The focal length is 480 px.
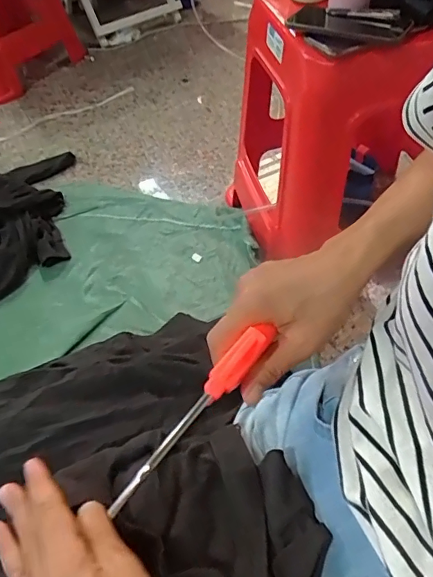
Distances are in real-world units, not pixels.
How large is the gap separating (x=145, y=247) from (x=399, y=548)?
837 mm

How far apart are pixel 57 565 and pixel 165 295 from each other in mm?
688

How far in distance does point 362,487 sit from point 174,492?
0.138 m

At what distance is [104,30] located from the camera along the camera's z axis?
143.6 centimetres

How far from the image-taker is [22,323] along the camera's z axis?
0.938 m

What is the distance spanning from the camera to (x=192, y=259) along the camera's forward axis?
40.06 inches

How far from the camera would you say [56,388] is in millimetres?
621

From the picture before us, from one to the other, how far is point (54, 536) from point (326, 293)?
0.767 ft

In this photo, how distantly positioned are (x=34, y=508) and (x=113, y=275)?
2.302ft

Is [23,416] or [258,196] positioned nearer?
[23,416]

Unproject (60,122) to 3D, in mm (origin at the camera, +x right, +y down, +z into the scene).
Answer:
(-440, -468, 1319)

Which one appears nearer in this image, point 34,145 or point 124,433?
point 124,433

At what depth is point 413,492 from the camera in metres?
0.288

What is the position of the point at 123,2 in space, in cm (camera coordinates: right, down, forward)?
(-34.7, -106.5, 169.0)

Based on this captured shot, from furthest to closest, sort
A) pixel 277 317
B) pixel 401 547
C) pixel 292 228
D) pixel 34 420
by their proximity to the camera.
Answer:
pixel 292 228 → pixel 34 420 → pixel 277 317 → pixel 401 547

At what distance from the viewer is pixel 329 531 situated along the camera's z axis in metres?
0.341

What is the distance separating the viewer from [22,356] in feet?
2.929

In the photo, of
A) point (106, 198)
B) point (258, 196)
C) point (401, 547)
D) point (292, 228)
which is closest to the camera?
point (401, 547)

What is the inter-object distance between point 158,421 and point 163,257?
1.544 ft

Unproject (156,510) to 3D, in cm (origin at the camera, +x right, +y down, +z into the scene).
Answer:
(-4.3, 15.7, 35.9)

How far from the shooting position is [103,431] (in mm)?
597

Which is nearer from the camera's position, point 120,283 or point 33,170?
point 120,283

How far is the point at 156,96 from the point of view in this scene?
137.5 cm
